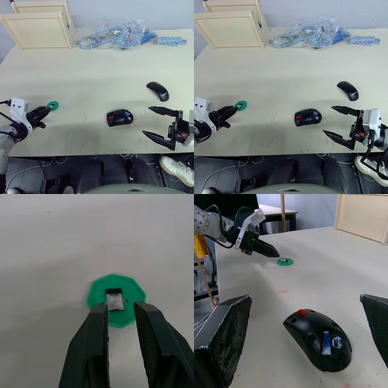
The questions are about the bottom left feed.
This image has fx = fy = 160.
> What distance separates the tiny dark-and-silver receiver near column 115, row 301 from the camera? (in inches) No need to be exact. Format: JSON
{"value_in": 5}
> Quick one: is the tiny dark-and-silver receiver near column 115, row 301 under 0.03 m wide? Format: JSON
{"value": true}
